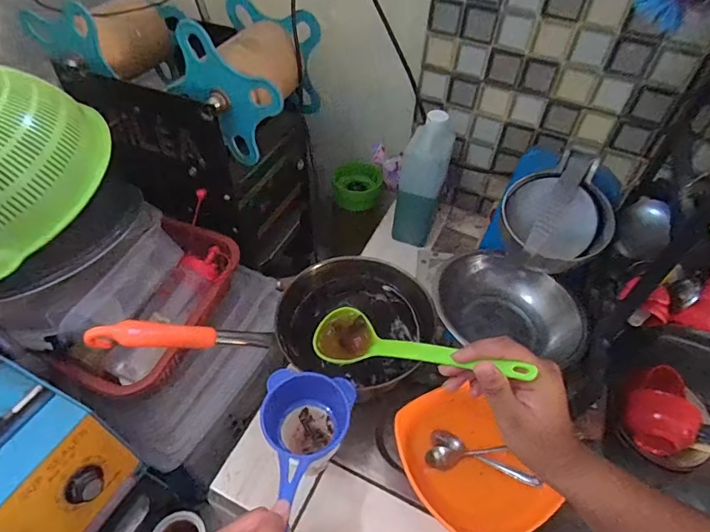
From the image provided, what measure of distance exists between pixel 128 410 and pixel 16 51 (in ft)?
1.94

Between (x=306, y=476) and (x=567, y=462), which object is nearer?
(x=567, y=462)

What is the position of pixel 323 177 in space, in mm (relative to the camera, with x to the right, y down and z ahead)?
(-66, -185, 935)

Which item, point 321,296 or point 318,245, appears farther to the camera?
point 318,245

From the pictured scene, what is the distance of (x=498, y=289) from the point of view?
1.885ft

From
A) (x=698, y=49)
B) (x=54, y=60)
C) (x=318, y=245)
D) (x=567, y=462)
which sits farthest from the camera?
(x=318, y=245)

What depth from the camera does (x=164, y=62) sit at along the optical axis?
2.401 ft

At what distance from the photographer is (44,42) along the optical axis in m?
0.61

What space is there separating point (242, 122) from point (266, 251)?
0.28 meters

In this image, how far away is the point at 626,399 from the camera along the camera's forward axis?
2.071 ft

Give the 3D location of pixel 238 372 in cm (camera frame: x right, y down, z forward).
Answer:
(-16.9, 15.4, 64.7)

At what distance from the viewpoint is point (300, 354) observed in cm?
56.3

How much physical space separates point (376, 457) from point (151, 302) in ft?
1.15

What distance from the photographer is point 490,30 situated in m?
0.62

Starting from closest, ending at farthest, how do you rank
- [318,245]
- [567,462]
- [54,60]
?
[567,462], [54,60], [318,245]

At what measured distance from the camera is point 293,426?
48.3 cm

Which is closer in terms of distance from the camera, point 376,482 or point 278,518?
point 278,518

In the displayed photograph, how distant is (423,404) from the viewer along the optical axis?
498mm

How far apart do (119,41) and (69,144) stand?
24.8 centimetres

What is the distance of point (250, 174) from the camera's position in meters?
0.65

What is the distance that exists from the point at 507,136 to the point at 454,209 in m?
0.17

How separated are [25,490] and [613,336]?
61.3 cm

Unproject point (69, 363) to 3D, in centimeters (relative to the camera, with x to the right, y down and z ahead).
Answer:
(-33.8, 11.6, 53.1)
